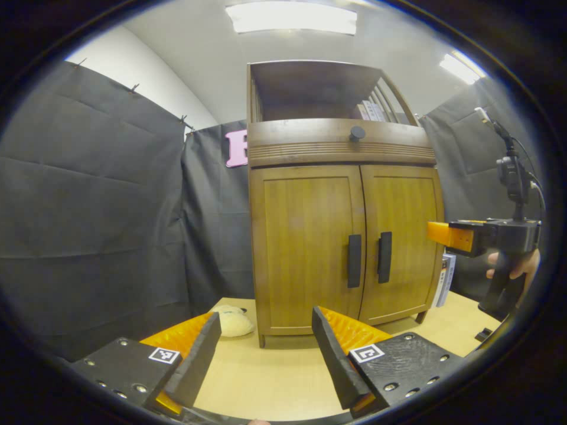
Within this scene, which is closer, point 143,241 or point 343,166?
point 343,166

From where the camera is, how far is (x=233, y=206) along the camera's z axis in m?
1.249

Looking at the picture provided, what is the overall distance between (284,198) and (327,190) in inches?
4.41

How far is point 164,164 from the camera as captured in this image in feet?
3.568

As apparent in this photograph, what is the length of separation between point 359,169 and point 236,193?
0.962m

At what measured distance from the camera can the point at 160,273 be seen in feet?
2.845

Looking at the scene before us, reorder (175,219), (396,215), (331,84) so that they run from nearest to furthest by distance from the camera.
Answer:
(396,215)
(331,84)
(175,219)

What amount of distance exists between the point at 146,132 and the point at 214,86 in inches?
77.29

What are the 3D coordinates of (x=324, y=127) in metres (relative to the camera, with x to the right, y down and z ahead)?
(0.126, -0.277, 0.492)

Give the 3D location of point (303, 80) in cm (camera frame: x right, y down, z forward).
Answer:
(12.8, -73.7, 71.7)

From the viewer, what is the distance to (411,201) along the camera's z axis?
457mm

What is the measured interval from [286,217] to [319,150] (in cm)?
22.3

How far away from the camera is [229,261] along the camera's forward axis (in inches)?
45.28

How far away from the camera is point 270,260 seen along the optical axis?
46.6 cm

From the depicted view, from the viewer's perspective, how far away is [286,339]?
0.543m

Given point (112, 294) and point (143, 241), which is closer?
point (112, 294)

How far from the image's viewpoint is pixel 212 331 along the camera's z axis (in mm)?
115

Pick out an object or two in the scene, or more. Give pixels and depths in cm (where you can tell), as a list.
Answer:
- pale wooden worktop (272,378)
- shoe cabinet (344,236): 46.8 cm
